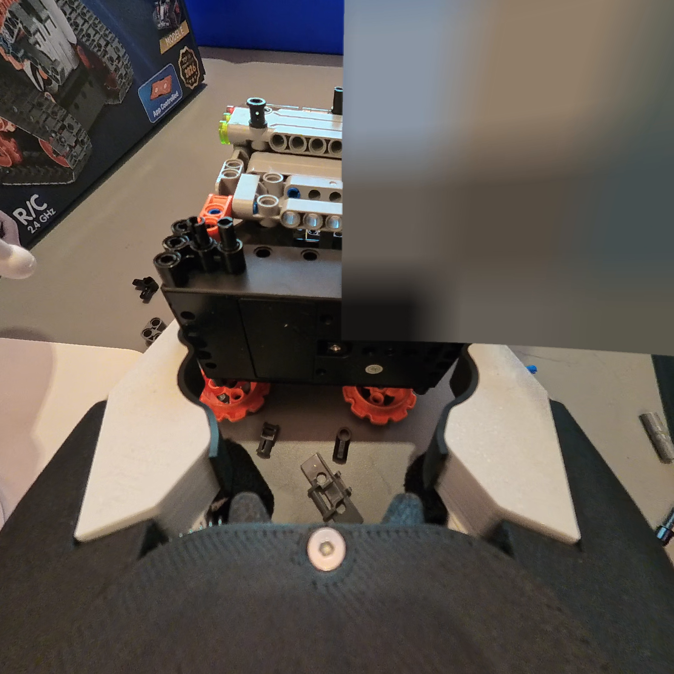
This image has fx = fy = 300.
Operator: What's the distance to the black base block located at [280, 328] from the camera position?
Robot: 4.1 in.
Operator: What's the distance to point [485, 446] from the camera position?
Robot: 2.8 in.
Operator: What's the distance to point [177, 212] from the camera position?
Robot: 9.3 in.
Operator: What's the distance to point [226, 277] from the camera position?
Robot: 3.7 in.
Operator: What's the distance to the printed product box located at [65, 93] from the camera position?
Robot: 8.0 in.
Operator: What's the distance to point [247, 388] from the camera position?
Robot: 6.3 in.
